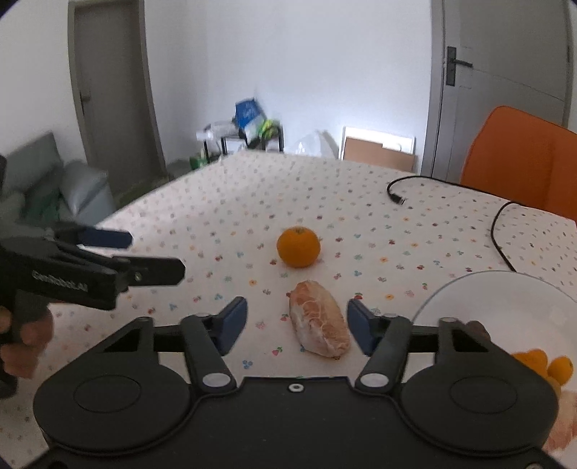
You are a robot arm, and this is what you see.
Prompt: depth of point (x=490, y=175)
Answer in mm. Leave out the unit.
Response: 450

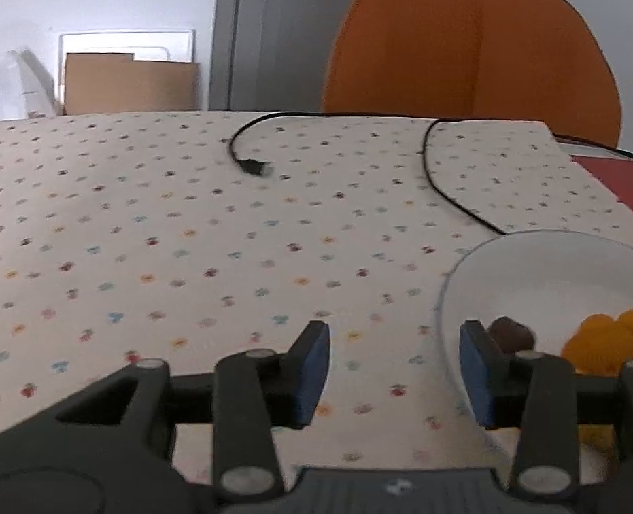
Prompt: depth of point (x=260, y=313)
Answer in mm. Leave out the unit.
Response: 267

